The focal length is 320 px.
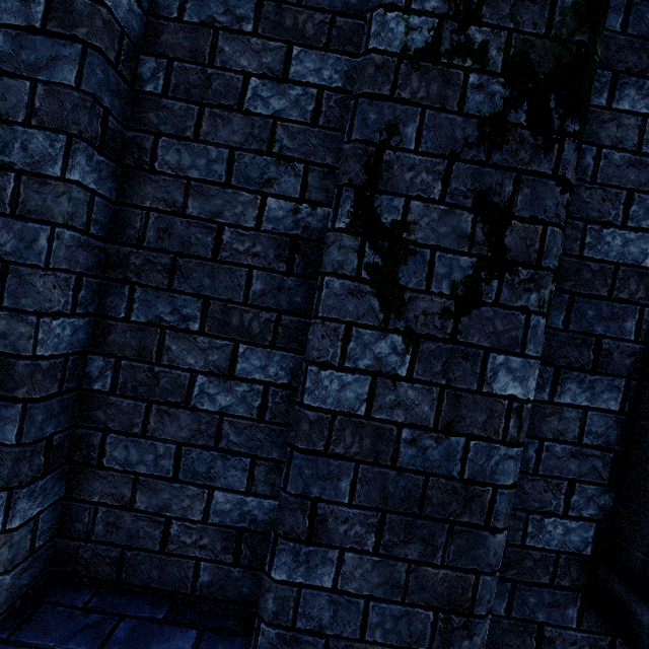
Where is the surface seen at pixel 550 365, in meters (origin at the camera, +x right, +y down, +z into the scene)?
(1.14, 0.21, 1.65)

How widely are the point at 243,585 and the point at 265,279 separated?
156 centimetres

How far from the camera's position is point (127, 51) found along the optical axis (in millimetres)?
1510

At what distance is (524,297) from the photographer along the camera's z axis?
4.43 ft

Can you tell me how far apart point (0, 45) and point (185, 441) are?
1849mm

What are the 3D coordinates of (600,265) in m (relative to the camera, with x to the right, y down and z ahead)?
(1.40, -0.30, 1.64)

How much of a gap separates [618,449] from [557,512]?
1.47 feet

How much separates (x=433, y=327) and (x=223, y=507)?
1.36 metres

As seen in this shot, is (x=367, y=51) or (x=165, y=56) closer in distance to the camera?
(x=367, y=51)

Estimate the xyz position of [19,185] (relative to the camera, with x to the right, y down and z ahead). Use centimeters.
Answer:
(-124, -57, 132)

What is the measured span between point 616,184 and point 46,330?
108 inches

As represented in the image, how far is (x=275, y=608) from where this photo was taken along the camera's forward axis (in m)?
1.36

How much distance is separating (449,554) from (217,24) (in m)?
2.67

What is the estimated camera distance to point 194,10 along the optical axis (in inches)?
62.9

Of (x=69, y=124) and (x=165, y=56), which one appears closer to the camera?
(x=69, y=124)

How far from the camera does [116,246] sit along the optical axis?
1614 millimetres

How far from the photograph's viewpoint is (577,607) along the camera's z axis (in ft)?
5.48

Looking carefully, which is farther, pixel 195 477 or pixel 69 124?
pixel 195 477

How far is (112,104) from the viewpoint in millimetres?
1478

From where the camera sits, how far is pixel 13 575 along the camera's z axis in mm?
1411

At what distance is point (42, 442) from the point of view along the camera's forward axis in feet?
4.70
